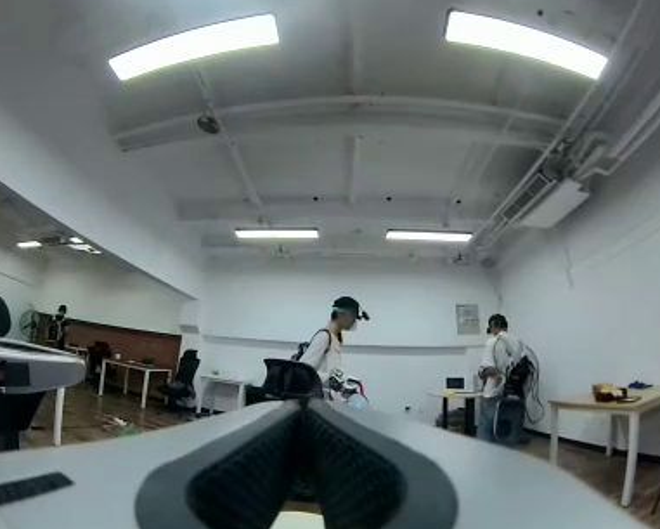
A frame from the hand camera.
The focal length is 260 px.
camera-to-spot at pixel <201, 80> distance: 171 cm.
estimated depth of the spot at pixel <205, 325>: 459 cm.
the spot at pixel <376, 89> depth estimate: 232 cm.
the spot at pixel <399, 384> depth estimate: 411 cm.
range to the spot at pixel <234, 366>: 435 cm.
